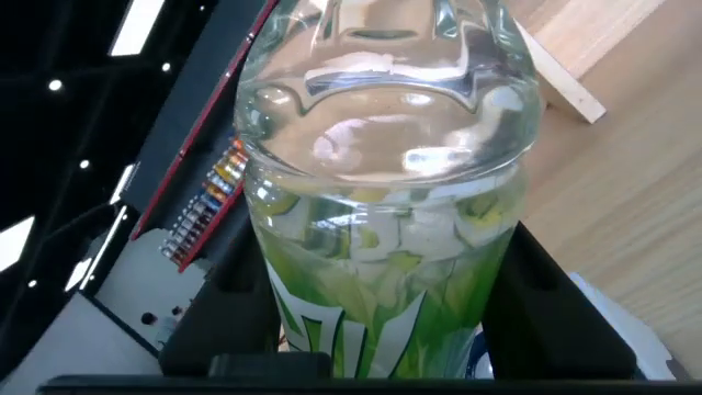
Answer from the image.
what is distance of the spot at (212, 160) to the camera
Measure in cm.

The spot at (212, 160) sits about 209.8 cm away.

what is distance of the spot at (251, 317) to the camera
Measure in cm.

The spot at (251, 317) sits about 7.4 cm away.

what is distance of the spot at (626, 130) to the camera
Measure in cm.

The spot at (626, 130) sits about 31.0 cm away.

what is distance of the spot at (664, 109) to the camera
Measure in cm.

The spot at (664, 109) sits about 29.0 cm away.

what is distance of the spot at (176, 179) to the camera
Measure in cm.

The spot at (176, 179) sits about 213.7 cm away.

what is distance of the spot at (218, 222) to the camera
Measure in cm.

The spot at (218, 222) sits about 205.1 cm away.

